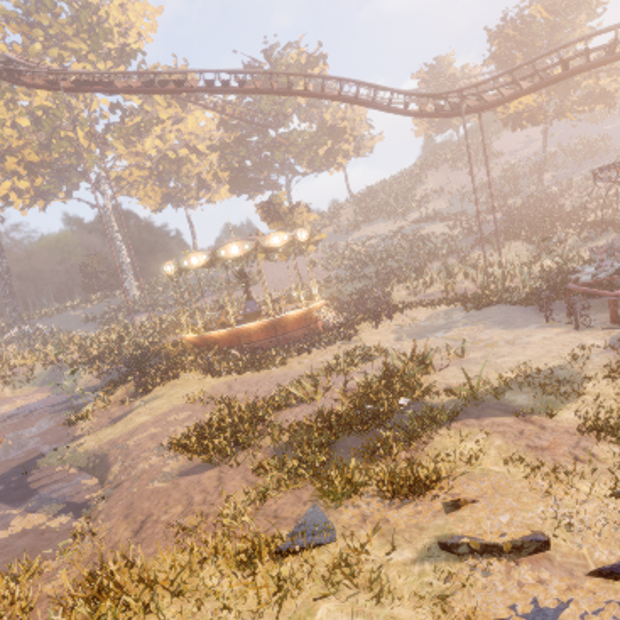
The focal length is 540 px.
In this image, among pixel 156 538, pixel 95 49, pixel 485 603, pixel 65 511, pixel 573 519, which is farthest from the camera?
pixel 95 49

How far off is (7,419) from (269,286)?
2800 cm

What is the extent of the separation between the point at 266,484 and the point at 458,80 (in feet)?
212

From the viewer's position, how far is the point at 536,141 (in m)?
71.5

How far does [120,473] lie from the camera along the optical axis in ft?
40.2

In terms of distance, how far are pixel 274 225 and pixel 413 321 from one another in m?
21.7

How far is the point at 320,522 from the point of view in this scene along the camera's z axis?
290 inches

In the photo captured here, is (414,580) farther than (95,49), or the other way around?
(95,49)

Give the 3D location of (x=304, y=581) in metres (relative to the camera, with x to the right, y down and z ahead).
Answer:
(-0.05, 3.10, 5.73)

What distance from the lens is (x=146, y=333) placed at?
34175mm

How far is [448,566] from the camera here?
586cm

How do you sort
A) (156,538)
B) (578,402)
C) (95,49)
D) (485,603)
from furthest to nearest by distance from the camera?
1. (95,49)
2. (578,402)
3. (156,538)
4. (485,603)

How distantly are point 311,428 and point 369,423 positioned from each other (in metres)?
1.19

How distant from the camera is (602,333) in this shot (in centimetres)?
1487

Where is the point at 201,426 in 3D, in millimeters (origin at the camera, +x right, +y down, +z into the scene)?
(-2735, 2985, 13244)

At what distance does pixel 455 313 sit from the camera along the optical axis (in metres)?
23.6

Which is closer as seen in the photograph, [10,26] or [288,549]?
[288,549]

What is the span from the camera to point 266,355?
21.0 meters

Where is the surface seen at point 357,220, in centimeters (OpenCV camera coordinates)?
(538, -985, 6565)

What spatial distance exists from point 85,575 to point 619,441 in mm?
8044

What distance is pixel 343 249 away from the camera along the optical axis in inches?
2137

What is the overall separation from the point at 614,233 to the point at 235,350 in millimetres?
23628

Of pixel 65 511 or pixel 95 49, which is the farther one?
pixel 95 49
